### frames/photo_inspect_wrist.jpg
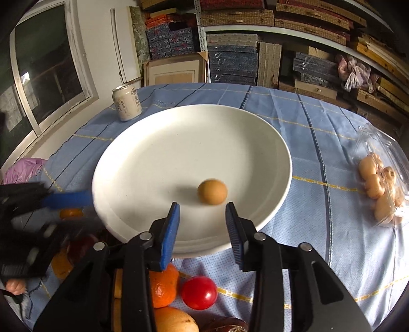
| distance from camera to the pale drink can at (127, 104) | 32.7 centimeters |
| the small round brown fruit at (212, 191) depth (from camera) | 15.4 centimeters |
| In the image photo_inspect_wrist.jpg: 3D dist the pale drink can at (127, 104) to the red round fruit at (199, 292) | 38.8 centimeters |
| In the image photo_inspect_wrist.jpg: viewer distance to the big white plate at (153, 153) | 24.0 centimeters |
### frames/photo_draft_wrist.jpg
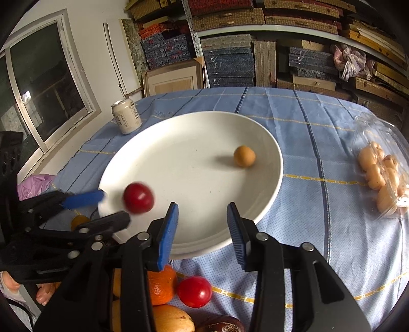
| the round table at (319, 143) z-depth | 21.8 centimeters |
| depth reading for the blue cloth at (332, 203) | 14.1 centimeters |
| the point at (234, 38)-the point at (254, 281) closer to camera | The point at (254, 281) |
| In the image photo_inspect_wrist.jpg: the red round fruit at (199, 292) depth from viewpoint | 8.9 centimeters |
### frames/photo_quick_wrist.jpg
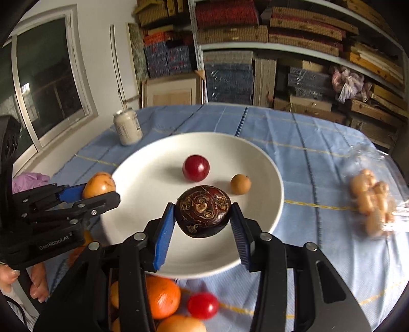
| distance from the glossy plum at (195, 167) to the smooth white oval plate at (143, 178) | 10.4 centimeters |
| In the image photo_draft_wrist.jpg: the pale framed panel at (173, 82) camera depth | 119.5 centimeters |
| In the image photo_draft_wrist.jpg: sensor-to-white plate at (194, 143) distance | 27.0 centimeters |
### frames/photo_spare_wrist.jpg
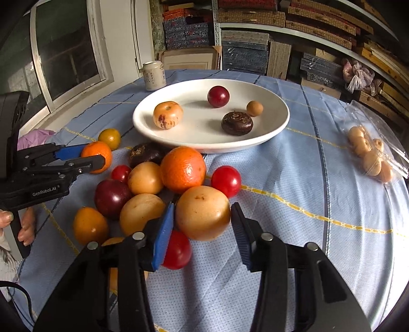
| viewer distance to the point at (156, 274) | 10.5 centimeters |
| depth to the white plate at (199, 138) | 21.5 centimeters |
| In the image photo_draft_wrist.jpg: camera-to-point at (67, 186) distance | 29.0 centimeters |
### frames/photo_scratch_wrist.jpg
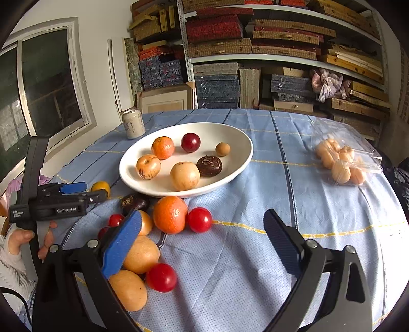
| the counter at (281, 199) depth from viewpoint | 20.9 centimeters |
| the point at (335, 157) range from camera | 21.5 centimeters |
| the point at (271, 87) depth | 105.9 centimeters |
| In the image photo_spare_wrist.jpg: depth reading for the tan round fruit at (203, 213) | 10.7 centimeters |
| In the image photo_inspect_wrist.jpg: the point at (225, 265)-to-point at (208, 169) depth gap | 7.9 centimeters |
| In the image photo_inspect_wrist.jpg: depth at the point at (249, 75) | 102.4 centimeters |
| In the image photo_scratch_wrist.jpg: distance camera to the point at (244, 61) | 109.9 centimeters |
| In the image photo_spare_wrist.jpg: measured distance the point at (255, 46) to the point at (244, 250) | 137.3 centimeters |
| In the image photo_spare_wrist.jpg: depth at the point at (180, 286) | 9.8 centimeters |
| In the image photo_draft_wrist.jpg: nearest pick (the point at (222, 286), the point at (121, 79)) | The point at (222, 286) |
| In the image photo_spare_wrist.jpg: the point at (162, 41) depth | 122.3 centimeters |
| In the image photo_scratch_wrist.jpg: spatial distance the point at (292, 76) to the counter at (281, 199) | 123.2 centimeters |
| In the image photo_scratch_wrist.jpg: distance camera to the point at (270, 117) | 50.5 centimeters |
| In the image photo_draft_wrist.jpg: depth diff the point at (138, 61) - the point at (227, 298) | 111.4 centimeters |
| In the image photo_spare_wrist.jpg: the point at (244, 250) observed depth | 7.6 centimeters |
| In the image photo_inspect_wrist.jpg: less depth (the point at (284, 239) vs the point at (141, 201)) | The point at (284, 239) |
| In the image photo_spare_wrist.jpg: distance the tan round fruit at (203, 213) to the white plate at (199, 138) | 13.0 centimeters |
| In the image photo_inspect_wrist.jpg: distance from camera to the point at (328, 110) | 32.9 centimeters |
